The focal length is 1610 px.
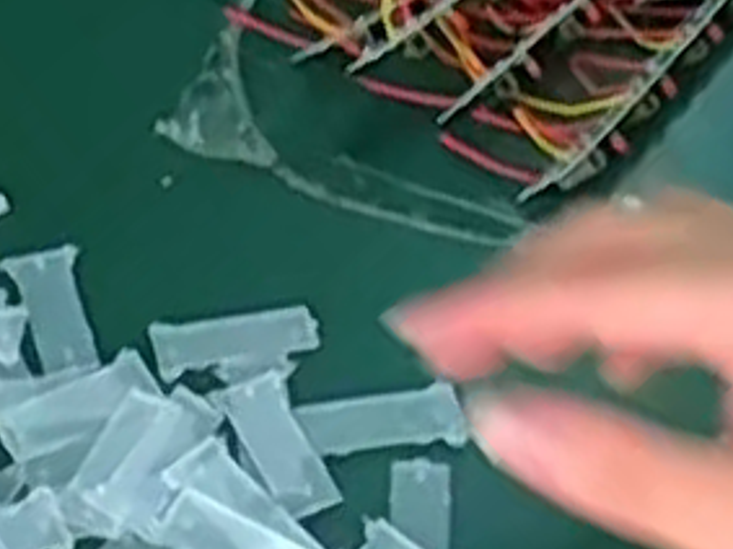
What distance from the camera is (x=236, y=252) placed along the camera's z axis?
0.51 metres

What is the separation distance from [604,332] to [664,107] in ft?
0.69

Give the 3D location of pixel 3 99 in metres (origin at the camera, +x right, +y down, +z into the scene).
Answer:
(-0.121, -0.058, 0.539)

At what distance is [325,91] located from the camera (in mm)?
557

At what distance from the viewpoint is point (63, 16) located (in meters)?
0.58

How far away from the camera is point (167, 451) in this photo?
44.3cm

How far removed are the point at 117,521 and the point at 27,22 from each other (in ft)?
0.72

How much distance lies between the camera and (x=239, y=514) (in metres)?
0.43

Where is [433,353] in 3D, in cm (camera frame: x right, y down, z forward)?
(1.6, 1.9, 38.2)

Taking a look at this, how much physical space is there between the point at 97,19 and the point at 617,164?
0.19m

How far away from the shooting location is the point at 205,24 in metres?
0.58

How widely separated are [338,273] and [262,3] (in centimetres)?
12.8

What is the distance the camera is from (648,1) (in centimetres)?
58.5

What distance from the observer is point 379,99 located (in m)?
0.56

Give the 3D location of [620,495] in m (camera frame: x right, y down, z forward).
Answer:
(0.053, 0.046, 0.337)

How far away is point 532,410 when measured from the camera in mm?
337

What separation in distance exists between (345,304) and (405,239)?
3.5 centimetres
